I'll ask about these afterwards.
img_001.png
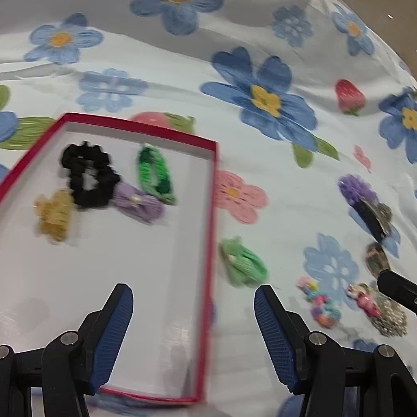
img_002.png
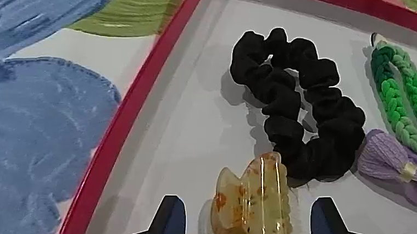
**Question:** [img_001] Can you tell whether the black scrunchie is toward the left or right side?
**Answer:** left

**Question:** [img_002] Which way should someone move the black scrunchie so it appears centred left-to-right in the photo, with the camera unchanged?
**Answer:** left

